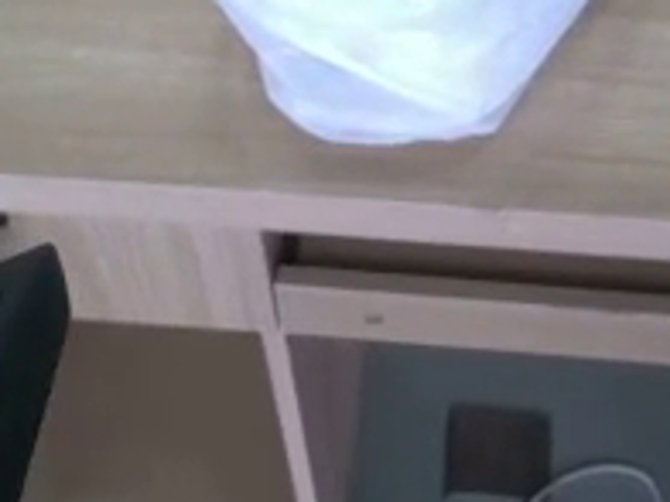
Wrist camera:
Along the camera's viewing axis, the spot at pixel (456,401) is 48.5 in out.
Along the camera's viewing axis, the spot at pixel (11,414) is 4.5 in out.
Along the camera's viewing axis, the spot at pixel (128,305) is 25.0 in out.
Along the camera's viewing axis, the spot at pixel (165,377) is 44.5 in out.
